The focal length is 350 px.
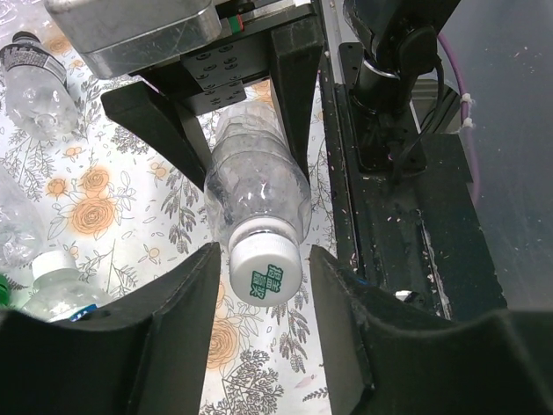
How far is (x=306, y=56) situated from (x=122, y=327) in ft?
0.427

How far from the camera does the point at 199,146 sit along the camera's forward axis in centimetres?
20.1

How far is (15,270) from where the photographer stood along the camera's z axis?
0.992 ft

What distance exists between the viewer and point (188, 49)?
4.01 inches

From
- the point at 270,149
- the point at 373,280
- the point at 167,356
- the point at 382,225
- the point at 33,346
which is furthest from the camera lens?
the point at 382,225

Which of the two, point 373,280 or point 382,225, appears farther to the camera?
point 382,225

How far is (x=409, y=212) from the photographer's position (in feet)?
1.115

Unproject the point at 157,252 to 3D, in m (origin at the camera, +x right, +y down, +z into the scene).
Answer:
(-0.109, 0.041, 0.313)

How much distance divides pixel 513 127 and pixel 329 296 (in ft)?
1.313

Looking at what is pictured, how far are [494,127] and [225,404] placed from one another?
396 mm

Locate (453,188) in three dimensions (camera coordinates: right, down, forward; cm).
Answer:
(17.9, -1.9, 35.2)

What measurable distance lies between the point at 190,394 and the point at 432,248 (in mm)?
278

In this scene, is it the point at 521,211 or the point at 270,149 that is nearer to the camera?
the point at 270,149

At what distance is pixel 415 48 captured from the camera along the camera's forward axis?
0.950 feet

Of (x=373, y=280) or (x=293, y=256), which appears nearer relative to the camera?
(x=293, y=256)

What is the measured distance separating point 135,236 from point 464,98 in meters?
0.395

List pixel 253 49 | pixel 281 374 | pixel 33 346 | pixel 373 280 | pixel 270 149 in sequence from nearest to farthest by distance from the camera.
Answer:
pixel 33 346, pixel 253 49, pixel 270 149, pixel 281 374, pixel 373 280

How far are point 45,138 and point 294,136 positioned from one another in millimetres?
314

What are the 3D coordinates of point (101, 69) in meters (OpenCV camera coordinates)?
(-0.051, -0.040, 0.099)

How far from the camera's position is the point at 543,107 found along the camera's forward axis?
1.340ft

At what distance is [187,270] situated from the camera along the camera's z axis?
0.108 m

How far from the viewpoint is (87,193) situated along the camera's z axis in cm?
34.2

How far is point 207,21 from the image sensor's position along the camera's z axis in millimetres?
96
